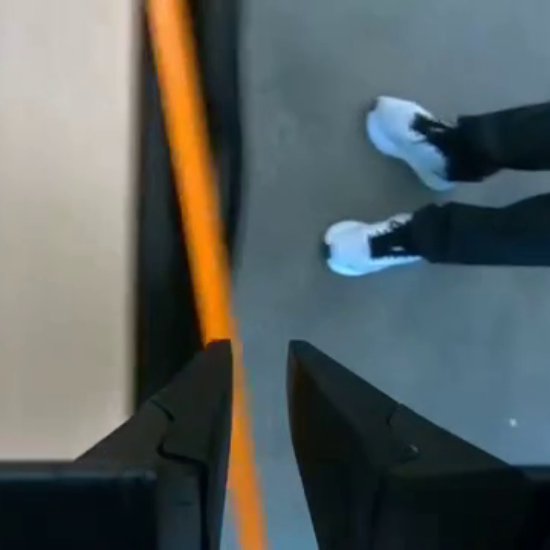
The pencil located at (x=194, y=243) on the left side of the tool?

Yes

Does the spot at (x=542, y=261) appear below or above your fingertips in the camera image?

In the camera image, the spot at (x=542, y=261) is above the fingertips.

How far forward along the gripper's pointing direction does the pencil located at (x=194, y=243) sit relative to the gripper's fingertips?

25 millimetres ahead.

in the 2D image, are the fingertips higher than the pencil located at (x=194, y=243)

No.

